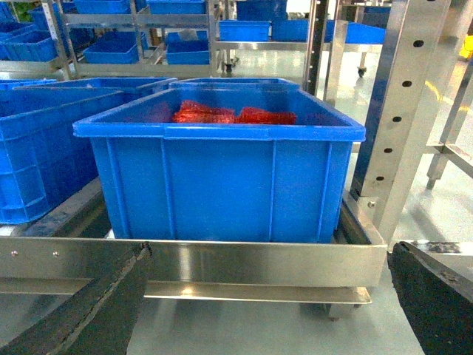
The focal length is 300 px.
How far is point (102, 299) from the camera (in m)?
0.072
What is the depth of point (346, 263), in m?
0.394
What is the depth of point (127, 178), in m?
0.381
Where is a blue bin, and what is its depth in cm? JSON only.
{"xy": [235, 183], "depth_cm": 37.6}
